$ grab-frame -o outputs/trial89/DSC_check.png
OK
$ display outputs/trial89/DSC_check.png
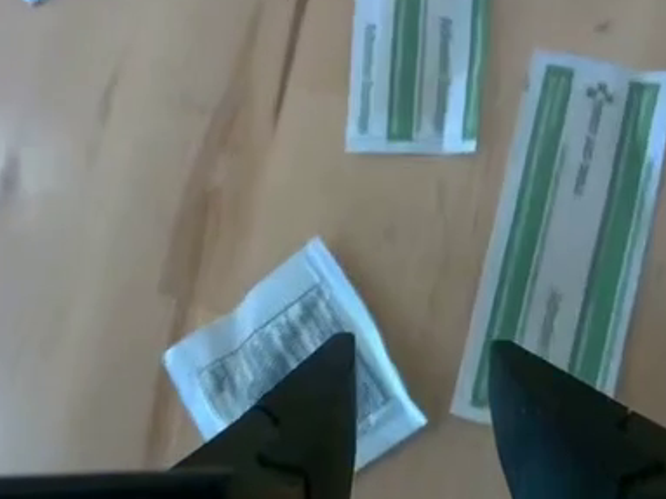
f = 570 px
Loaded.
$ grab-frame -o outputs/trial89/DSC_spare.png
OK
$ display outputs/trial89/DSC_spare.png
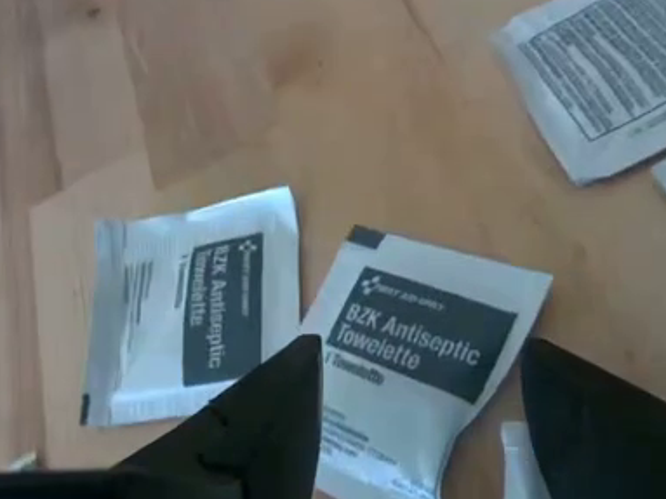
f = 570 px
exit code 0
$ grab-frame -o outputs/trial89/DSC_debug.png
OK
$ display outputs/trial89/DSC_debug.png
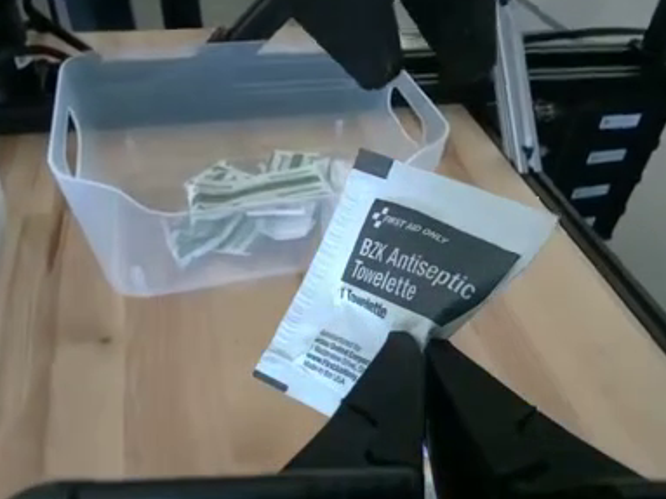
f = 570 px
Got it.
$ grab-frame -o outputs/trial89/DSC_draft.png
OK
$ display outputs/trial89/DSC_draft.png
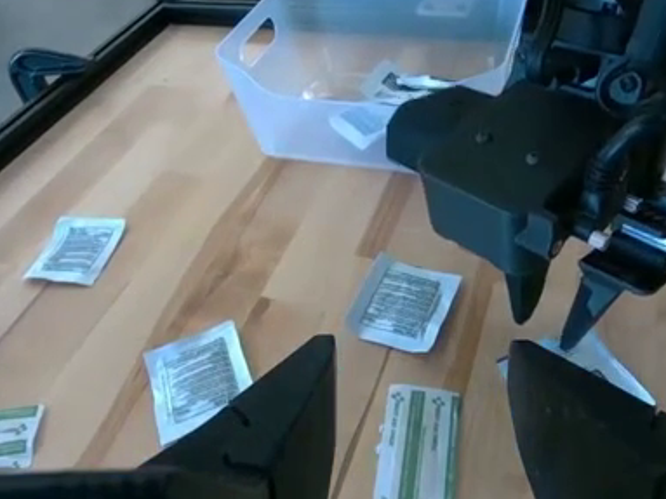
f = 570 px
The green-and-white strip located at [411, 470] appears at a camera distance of 0.249 m.
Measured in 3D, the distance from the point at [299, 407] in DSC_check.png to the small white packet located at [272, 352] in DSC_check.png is 0.074 m.
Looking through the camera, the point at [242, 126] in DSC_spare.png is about 0.163 m away.
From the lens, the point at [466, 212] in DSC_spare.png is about 0.125 m away.
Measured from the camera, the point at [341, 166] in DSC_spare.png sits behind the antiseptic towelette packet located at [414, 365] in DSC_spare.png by 0.030 m.
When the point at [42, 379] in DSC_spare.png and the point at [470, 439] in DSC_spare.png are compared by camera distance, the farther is the point at [42, 379] in DSC_spare.png.
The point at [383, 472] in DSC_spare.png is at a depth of 0.108 m.
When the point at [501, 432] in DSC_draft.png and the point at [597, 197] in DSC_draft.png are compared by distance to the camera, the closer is the point at [597, 197] in DSC_draft.png.
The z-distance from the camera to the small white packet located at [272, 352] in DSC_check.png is 0.149 m.
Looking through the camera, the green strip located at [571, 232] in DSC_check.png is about 0.129 m away.
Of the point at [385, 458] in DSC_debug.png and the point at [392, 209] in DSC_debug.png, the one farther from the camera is the point at [392, 209] in DSC_debug.png.
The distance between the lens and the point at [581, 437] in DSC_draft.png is 0.073 m.
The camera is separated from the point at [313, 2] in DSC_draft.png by 0.468 m.
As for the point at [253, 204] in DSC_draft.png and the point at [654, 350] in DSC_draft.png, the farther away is the point at [253, 204] in DSC_draft.png.
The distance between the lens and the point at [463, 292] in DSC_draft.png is 0.315 m.
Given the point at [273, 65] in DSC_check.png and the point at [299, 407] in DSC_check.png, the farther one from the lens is the point at [273, 65] in DSC_check.png.
